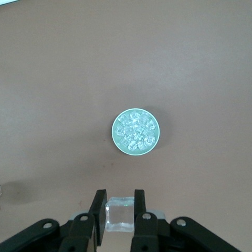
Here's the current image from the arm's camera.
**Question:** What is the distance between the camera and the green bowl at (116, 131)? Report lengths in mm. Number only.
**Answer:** 591

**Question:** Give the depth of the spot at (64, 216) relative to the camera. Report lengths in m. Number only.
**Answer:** 0.682

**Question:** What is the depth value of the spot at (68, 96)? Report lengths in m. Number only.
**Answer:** 0.624

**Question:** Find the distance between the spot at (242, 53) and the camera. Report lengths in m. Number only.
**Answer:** 0.567

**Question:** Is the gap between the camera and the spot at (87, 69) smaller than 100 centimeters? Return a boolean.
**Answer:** true

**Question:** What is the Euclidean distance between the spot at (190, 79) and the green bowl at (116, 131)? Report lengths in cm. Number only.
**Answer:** 26.7

